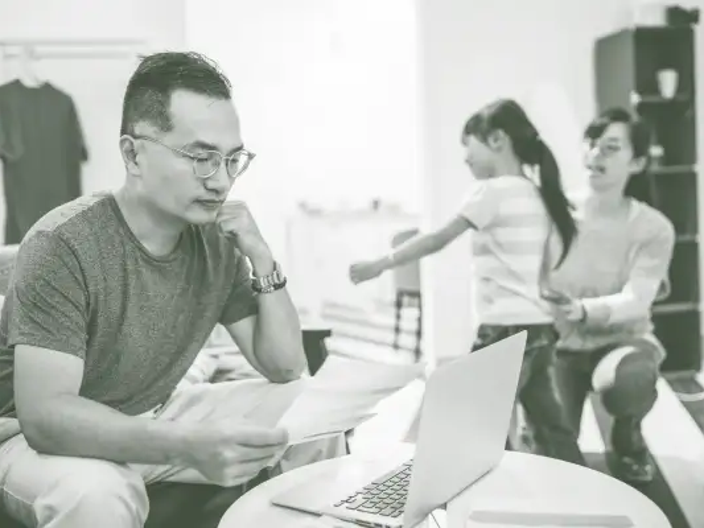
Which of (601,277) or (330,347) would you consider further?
(330,347)

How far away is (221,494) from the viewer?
1.53m

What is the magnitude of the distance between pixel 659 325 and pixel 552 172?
82.5 inches

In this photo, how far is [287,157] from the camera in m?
5.35

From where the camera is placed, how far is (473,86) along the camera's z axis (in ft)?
14.5

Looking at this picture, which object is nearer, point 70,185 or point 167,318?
point 167,318

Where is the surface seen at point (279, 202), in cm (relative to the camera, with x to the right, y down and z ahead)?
(-47, -39, 531)

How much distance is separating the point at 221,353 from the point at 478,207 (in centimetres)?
88

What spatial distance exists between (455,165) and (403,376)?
3.17 m

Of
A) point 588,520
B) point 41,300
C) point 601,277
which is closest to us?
point 588,520

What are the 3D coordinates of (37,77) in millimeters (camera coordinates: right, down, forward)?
(-1602, -952, 4197)

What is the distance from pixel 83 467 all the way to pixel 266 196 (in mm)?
4108

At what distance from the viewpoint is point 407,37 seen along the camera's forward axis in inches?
215

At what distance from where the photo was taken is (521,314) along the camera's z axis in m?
2.43

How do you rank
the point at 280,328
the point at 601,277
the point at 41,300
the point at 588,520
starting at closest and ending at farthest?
1. the point at 588,520
2. the point at 41,300
3. the point at 280,328
4. the point at 601,277

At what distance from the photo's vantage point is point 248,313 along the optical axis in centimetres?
173

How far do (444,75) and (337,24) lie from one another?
4.16 ft

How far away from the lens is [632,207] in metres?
2.84

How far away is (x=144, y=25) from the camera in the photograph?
4.31 metres

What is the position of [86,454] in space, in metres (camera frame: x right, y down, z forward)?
(-0.42, 0.30, 1.29)

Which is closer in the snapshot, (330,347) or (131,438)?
(131,438)

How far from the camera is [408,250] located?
2583 mm

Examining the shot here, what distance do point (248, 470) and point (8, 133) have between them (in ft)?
10.9
